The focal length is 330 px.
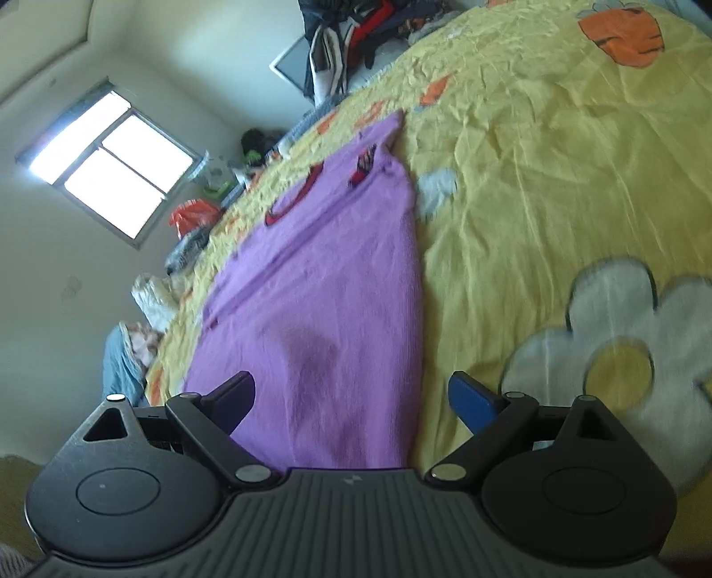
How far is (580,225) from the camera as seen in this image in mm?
135

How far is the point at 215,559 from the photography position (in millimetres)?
33

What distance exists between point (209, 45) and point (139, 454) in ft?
11.202

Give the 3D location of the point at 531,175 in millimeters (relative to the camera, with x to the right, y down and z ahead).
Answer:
(108, -77, 176)

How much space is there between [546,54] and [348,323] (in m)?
0.330

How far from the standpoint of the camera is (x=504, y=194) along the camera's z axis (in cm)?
18.8

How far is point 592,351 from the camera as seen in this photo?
0.109 metres

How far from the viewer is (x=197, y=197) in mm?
2596

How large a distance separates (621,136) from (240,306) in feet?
1.581

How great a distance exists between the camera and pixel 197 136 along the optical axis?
2703 millimetres

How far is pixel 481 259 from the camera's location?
0.179m

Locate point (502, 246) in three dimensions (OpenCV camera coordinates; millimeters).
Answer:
(80, -30, 171)

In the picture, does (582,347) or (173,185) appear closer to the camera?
(582,347)

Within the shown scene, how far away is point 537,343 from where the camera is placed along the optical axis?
0.131 m

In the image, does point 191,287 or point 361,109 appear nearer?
point 361,109

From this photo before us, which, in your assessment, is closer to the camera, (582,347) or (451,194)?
(582,347)

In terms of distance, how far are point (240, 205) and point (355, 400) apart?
1022 mm

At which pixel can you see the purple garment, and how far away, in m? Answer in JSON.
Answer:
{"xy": [320, 284], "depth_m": 0.307}

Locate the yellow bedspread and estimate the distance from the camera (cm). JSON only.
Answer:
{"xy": [557, 170], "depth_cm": 16.1}
